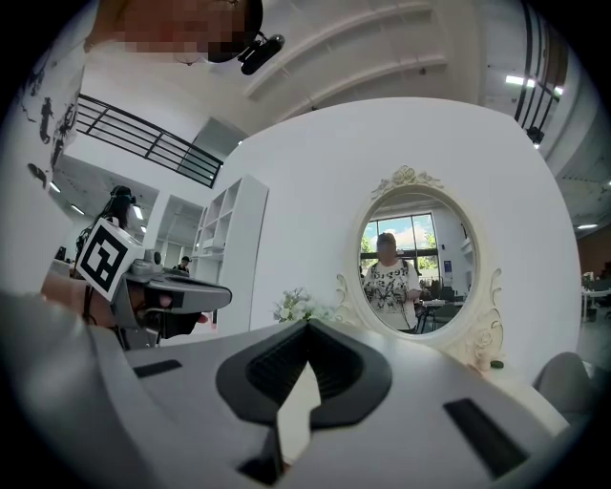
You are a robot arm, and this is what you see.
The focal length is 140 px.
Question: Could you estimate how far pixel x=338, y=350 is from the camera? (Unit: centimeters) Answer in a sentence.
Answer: Pixel x=338, y=350 is at a depth of 7.2 centimeters.

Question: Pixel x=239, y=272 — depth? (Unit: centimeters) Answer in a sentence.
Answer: The range from the camera to pixel x=239, y=272 is 91.8 centimeters.

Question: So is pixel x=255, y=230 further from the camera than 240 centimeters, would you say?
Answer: no

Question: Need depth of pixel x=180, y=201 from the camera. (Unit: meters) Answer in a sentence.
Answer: From the viewpoint of this photo, pixel x=180, y=201 is 2.301 meters away.

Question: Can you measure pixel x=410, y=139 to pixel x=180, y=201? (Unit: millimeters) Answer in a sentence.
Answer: distance from pixel x=410, y=139 to pixel x=180, y=201 is roughly 3570 millimeters

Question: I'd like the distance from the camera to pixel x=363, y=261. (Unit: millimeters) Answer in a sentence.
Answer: Pixel x=363, y=261 is at a depth of 567 millimeters.

